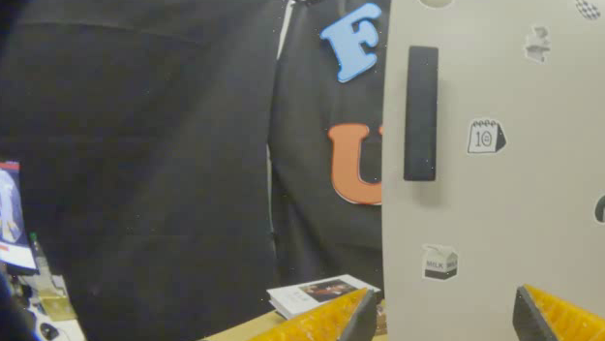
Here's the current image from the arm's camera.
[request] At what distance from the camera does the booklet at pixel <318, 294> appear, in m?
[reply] 0.747m, roughly.
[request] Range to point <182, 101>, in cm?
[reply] Looks like 102.2cm.
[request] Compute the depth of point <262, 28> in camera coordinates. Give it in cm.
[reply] Point <262, 28> sits about 117.9cm away.
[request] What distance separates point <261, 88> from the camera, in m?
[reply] Roughly 1.203m.
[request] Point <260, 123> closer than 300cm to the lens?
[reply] yep
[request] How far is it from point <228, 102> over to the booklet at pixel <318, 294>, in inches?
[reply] I'd say 31.6in.
